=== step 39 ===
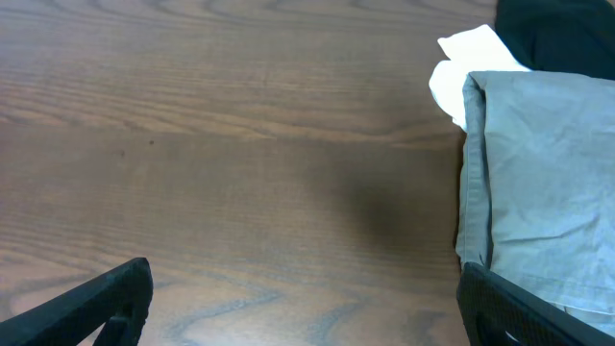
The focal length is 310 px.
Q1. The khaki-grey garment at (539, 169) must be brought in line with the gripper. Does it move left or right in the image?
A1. left

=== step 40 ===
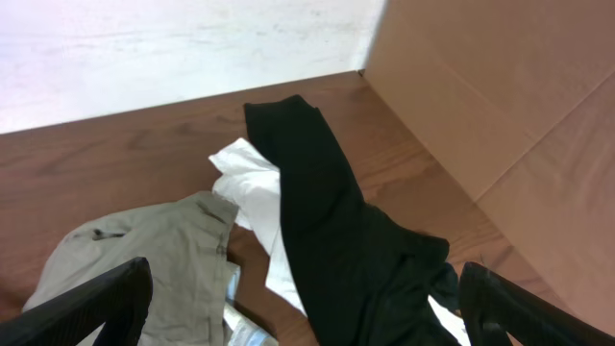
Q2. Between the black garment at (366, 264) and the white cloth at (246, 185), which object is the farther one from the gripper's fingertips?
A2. the white cloth

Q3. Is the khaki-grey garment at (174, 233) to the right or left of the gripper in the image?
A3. left

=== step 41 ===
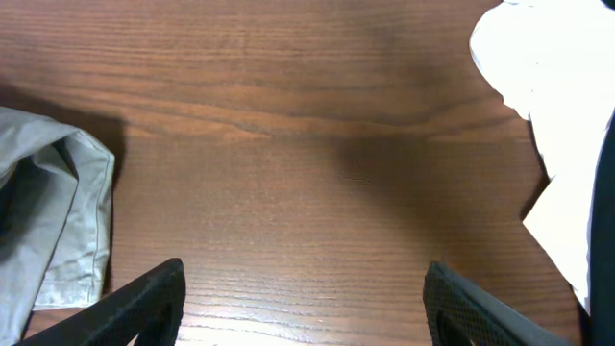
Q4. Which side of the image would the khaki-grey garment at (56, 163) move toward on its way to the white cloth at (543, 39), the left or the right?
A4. right

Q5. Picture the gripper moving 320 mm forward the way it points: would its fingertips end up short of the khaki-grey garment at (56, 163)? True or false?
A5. false

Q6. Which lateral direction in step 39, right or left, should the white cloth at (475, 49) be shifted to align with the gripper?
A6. left

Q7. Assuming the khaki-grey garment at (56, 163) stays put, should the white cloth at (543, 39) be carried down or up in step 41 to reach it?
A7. down

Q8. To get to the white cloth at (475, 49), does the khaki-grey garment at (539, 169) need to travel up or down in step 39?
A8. up

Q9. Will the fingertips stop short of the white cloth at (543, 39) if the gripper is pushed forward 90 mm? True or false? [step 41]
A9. true

